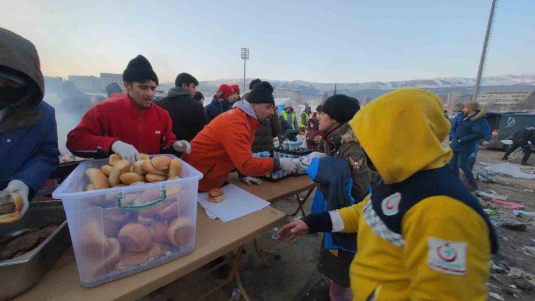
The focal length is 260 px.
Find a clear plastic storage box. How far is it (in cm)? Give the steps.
Pixel: (128, 222)
Endpoints: (71, 233), (196, 210)
Size in the image = √((196 - 71)² + (233 - 210)²) = 127 px
Real size ≈ 43.9 cm
Depth = focal length · real size / size in the image = 260 · 43.9 / 127 = 89.9 cm
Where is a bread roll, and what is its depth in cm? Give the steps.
Pixel: (93, 240)
Endpoints: (87, 222), (99, 256)
Size in the image = √((99 - 87)² + (256 - 222)²) = 36 px
Real size ≈ 11.7 cm
Depth = focal length · real size / size in the image = 260 · 11.7 / 36 = 84.5 cm
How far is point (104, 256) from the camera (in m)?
0.877
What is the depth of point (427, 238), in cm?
74.4
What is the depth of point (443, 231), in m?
0.724
